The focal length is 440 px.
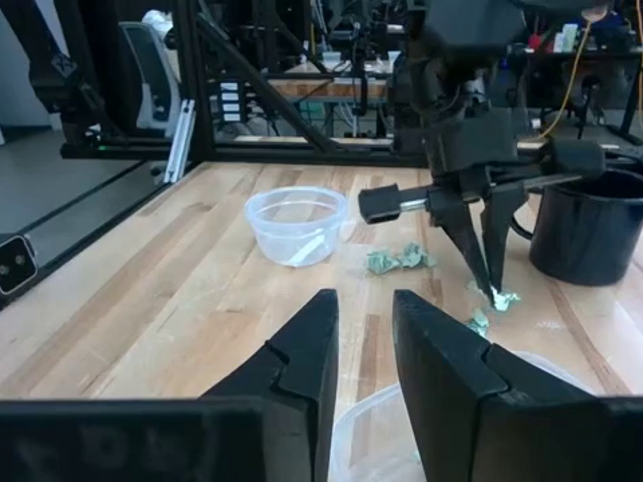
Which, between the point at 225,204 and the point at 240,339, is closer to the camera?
the point at 240,339

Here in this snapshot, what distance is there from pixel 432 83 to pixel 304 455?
320mm

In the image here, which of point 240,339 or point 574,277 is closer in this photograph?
point 240,339

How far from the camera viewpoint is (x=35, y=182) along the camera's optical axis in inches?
122.16

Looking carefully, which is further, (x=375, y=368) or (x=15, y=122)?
(x=15, y=122)

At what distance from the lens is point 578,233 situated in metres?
0.397

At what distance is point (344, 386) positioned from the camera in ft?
1.017

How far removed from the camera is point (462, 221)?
34.1 centimetres

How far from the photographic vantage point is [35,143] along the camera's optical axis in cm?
386.0

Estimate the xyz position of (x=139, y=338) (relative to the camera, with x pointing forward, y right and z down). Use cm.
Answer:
(36.4, -15.0, 8.0)

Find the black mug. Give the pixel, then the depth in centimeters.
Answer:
[590,220], 38.5 centimeters

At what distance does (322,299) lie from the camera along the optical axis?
10.0 centimetres

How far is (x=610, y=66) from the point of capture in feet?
11.284

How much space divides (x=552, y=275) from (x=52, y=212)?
9.571 ft

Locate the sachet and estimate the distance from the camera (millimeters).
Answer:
(504, 300), 376 millimeters

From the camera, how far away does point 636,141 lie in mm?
3426

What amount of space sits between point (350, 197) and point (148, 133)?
0.482 metres

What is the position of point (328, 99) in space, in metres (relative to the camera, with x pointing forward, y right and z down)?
(1.756, 0.030, -0.567)

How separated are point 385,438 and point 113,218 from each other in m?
0.464
